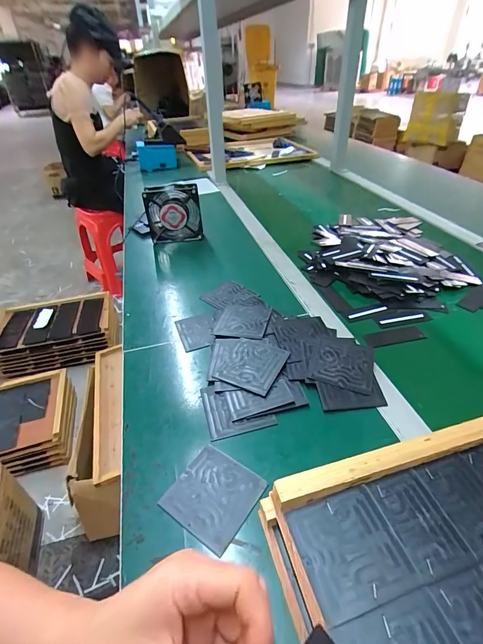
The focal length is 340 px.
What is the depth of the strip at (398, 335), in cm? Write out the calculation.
Opposite edges: (365, 342), (421, 331)
Physical span ≈ 8.7 cm
Span in pixels = √((421 - 365)² + (342 - 331)²) = 57 px
Depth = focal length · physical span / span in pixels = 340 · 8.7 / 57 = 51.9 cm
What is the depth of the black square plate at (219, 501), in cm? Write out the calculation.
Opposite edges: (245, 466), (189, 533)
Physical span ≈ 8.7 cm
Span in pixels = √((245 - 189)² + (533 - 466)²) = 87 px
Depth = focal length · physical span / span in pixels = 340 · 8.7 / 87 = 34.0 cm
